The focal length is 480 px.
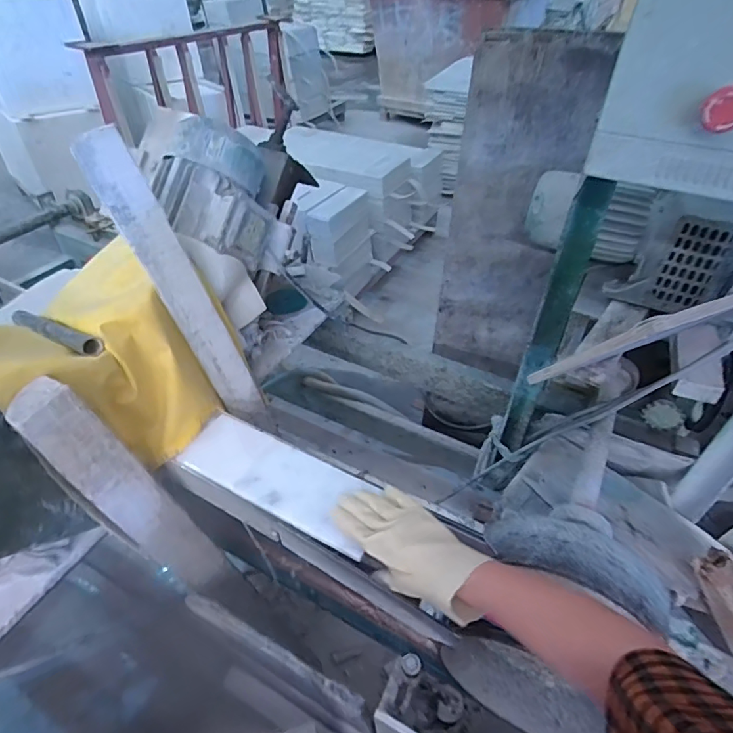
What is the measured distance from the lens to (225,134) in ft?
2.47

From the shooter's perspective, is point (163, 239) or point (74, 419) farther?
point (163, 239)

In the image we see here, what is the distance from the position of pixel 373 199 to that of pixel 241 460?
1.61 metres

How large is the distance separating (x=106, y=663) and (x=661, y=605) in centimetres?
127.5

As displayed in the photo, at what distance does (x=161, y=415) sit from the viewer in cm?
70.8

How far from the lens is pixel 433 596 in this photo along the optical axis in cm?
49.7

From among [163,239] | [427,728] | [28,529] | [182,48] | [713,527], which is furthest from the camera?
[182,48]

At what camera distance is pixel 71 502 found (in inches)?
24.18

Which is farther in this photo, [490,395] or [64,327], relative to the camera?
[490,395]

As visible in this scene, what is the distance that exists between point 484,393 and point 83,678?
4.031 feet

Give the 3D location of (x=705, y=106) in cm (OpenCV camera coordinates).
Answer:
(31.3, -24.0, 44.5)

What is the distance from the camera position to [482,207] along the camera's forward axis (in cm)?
119.7

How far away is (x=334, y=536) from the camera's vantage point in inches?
23.98

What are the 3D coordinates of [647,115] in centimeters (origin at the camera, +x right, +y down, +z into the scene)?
(28.4, -25.3, 48.7)

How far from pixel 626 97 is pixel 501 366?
1.11 metres

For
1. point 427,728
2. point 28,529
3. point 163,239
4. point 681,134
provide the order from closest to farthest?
1. point 681,134
2. point 28,529
3. point 163,239
4. point 427,728

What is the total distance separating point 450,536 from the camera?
551 millimetres

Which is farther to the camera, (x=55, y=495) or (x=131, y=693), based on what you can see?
(x=131, y=693)

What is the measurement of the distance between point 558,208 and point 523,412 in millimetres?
433

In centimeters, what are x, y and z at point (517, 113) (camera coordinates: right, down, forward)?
(31.9, -53.5, 102.1)

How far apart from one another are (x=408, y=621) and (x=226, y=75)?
272.3 centimetres

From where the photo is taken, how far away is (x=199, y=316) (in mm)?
736

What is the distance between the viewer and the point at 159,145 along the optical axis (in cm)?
99.6
